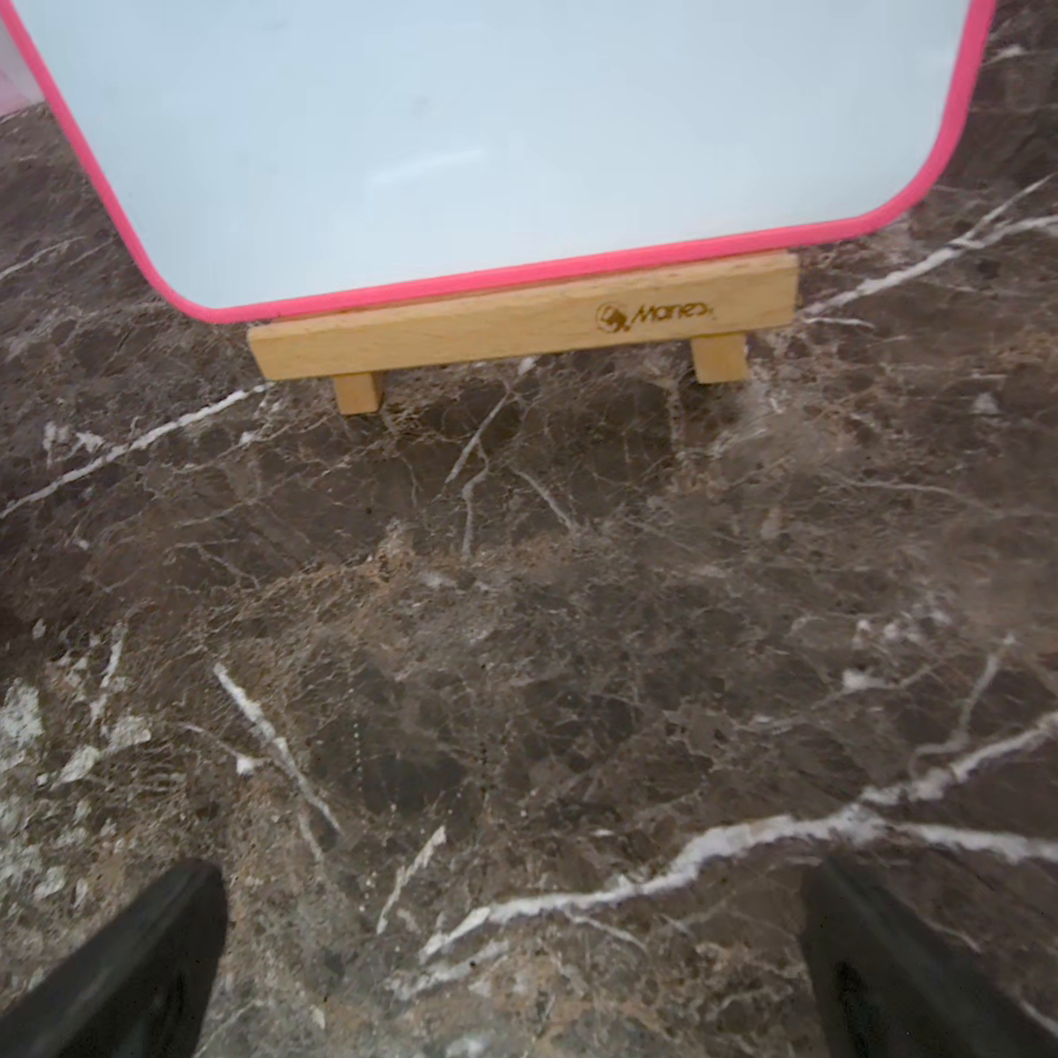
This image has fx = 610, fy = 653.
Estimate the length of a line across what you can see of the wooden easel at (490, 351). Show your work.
Real span ≈ 18.6 cm
Edges: (275, 380), (795, 311)
Span in pixels = √((795 − 275)² + (380 − 311)²) = 525 px
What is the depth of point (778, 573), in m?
0.214
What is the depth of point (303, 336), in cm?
22.3
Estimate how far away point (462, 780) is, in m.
0.216
